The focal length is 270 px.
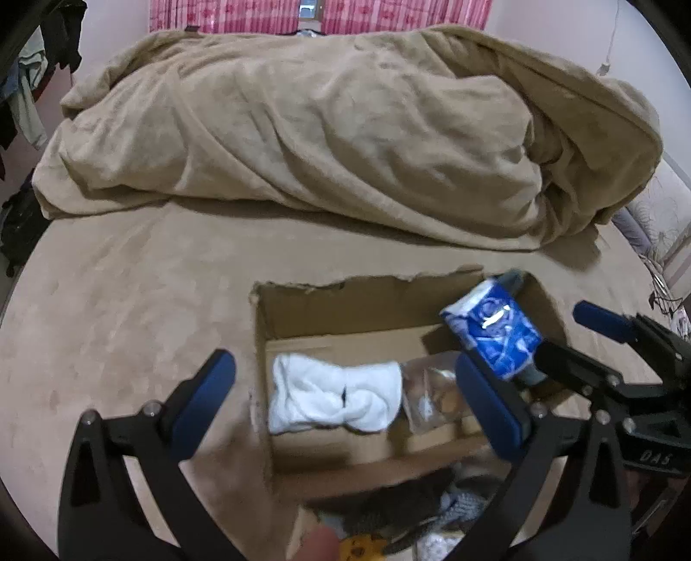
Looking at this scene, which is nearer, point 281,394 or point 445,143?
point 281,394

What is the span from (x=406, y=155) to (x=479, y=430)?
10.78 inches

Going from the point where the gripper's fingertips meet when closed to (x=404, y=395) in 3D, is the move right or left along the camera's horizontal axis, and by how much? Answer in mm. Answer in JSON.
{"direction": "right", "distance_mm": 41}

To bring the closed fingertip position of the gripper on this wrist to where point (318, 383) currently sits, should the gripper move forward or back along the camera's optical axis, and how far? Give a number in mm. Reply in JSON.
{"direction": "forward", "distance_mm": 27}

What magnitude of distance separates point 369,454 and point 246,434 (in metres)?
0.090

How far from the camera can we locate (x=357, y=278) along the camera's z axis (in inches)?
6.91

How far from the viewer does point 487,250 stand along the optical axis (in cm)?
33.5

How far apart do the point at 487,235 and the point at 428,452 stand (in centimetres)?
28.8

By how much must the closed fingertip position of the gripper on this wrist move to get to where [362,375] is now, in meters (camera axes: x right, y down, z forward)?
(0.013, 0.027, 0.034)

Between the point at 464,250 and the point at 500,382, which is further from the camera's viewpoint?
the point at 464,250

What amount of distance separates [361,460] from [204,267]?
22.6cm

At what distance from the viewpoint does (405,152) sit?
0.821ft

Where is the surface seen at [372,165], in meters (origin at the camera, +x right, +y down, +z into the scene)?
(0.031, -0.120, 0.260)

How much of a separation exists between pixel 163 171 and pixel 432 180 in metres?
0.318

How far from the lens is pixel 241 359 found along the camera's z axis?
0.638 feet

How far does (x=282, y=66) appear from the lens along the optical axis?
0.241 m

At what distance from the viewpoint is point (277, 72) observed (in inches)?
9.12

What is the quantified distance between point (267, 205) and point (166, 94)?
20.2 cm

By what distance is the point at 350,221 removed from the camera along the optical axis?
316 millimetres

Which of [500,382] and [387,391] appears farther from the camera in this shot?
[387,391]

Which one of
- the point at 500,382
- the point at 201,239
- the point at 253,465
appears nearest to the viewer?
the point at 500,382

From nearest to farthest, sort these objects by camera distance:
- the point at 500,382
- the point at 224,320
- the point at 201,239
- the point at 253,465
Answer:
1. the point at 500,382
2. the point at 253,465
3. the point at 224,320
4. the point at 201,239

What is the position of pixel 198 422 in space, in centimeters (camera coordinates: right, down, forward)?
(-5.1, 5.0, 7.3)

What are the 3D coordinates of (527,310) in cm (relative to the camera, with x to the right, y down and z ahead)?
(18.6, 3.2, 22.1)

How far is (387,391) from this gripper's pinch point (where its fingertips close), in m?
0.055

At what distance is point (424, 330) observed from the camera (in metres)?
0.233

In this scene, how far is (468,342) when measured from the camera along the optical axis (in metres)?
0.170
